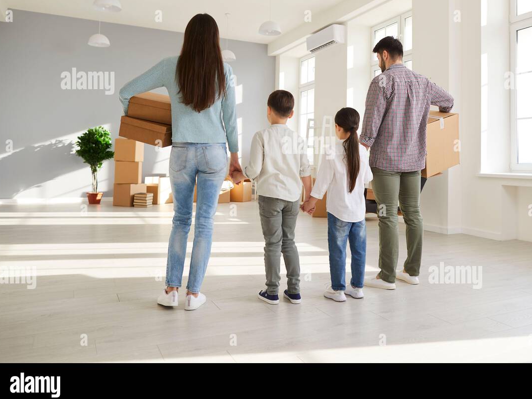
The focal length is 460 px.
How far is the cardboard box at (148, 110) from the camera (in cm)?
210.5
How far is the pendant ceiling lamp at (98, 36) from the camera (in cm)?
595.7
